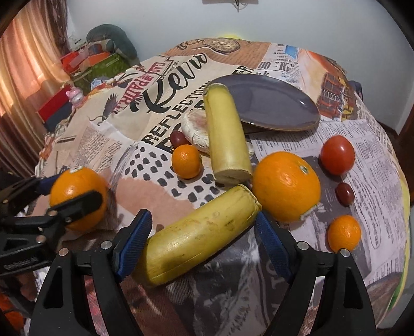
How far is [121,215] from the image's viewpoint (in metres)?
0.142

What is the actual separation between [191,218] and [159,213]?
0.050 metres

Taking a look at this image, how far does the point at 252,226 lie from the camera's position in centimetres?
12.7

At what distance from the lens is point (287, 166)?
0.375 ft

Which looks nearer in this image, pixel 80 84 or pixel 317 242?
pixel 317 242

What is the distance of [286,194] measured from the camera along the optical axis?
0.105 meters

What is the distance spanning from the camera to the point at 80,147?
25.5 centimetres

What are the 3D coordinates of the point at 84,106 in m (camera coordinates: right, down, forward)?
(-0.290, -0.149, 0.287)

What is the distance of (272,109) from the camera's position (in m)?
0.228

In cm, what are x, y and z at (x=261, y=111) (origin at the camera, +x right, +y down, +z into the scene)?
(8.3, -8.6, 22.6)

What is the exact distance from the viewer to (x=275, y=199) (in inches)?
4.32

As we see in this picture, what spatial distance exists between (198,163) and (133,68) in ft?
1.280

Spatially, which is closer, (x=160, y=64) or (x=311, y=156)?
(x=311, y=156)

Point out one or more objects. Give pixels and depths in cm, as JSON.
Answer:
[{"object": "pink toy", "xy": [74, 96], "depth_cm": 60.2}, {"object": "grey plate", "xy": [273, 102], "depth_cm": 24.2}, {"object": "tomato", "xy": [338, 154], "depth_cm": 13.6}]

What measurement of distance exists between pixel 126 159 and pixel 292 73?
0.410 m

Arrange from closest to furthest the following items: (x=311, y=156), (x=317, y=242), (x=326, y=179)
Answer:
1. (x=317, y=242)
2. (x=326, y=179)
3. (x=311, y=156)

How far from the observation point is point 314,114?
8.07 inches

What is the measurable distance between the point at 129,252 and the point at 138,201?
0.290 ft
